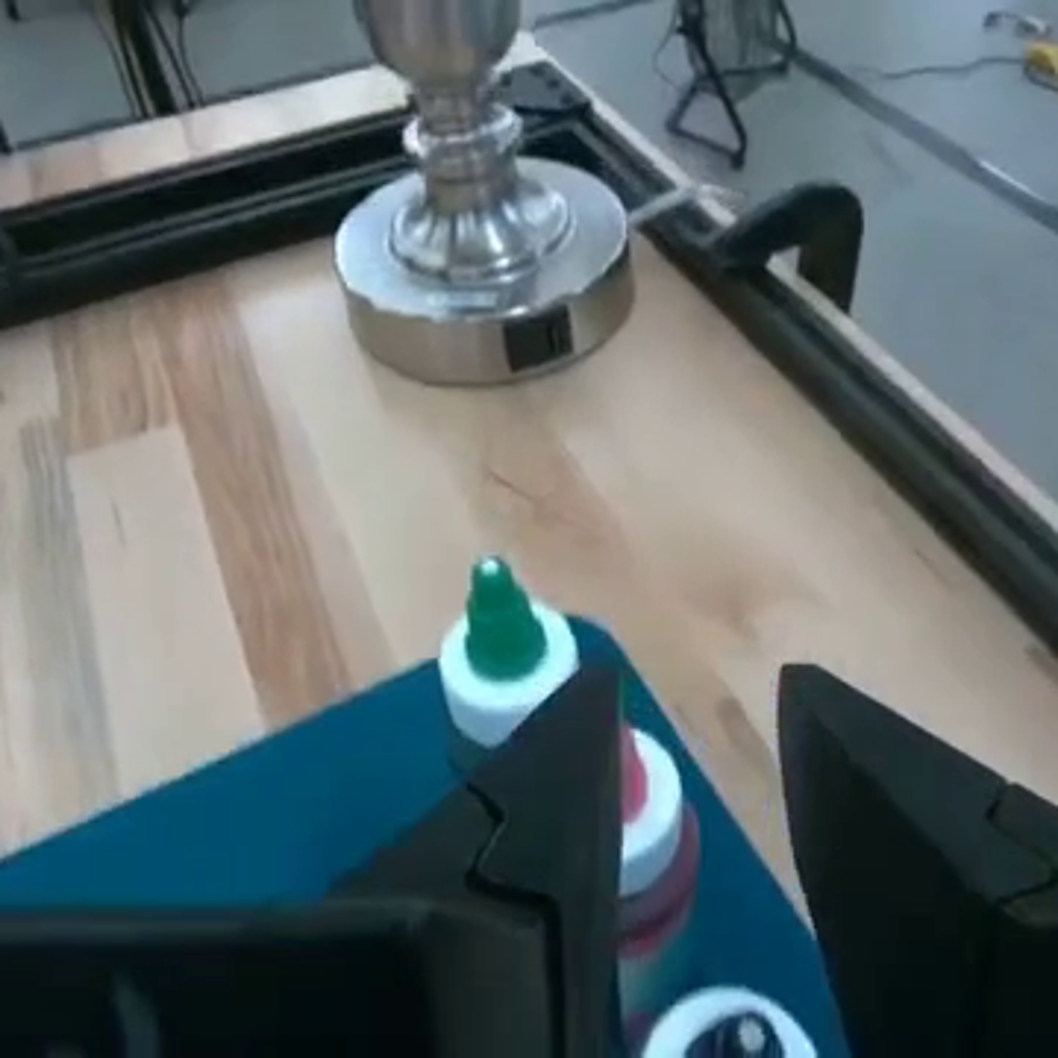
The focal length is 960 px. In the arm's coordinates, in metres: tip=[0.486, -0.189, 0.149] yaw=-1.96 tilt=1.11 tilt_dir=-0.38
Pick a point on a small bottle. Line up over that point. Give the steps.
Small bottle: at (509, 648)
Where the gripper would land: (671, 954)
Error right in the image ≈ -0.030 m
Error up in the image ≈ 0.044 m
Image right, in the arm's axes = (cos(yaw), sin(yaw)) = (cos(-1.96), sin(-1.96)) = (-0.379, -0.925)
Image up, in the arm's axes = (-sin(yaw), cos(yaw)) = (0.925, -0.379)
Move = error right × image right + error up × image up = -0.030 × (-0.379, -0.925) + 0.044 × (0.925, -0.379) = (0.052, 0.011) m
New position = tip + move = (0.486, -0.189) + (0.052, 0.011) = (0.538, -0.178) m
Distance to move = √(0.052² + 0.011²) = 0.053 m
Lined up before moving (within 0.02 m)? 0.053 ≥ 0.02, so no
